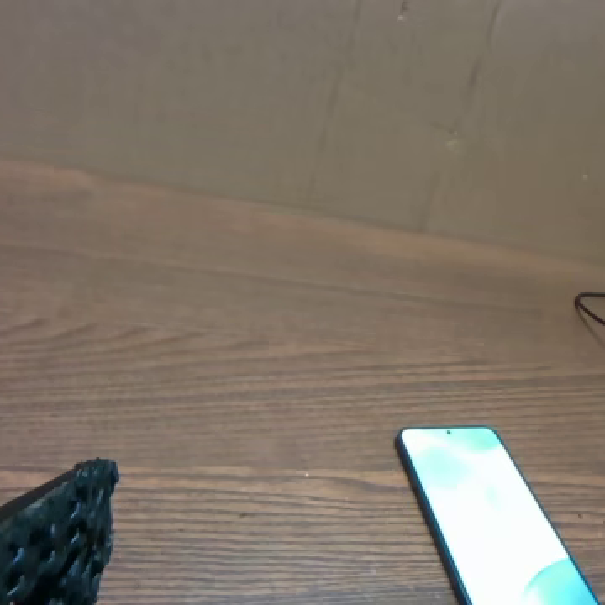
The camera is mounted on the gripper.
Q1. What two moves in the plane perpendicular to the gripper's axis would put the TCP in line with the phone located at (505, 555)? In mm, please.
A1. Move 69 millimetres right and 180 millimetres down.

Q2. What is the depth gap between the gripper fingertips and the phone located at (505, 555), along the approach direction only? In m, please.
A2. 0.134 metres from the fingertips.

